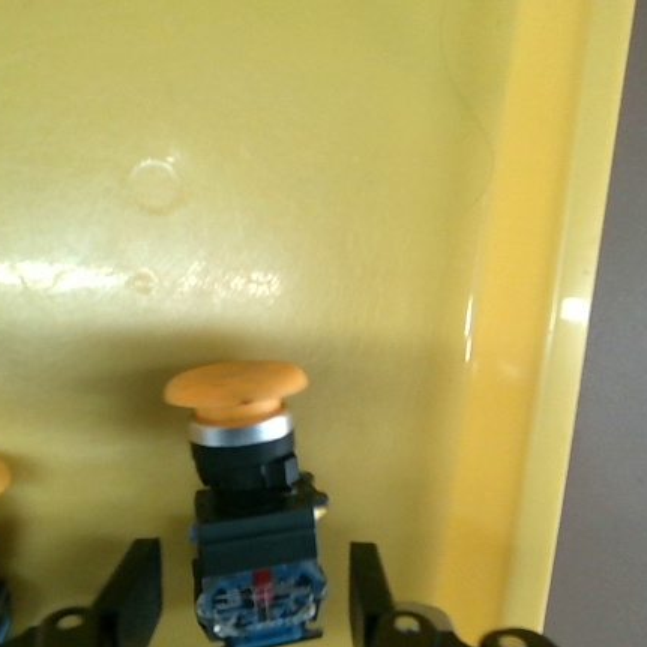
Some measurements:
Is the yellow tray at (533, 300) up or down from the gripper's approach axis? Up.
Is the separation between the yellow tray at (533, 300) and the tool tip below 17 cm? Yes.
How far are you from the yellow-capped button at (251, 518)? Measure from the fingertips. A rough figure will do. Approx. 2 cm.
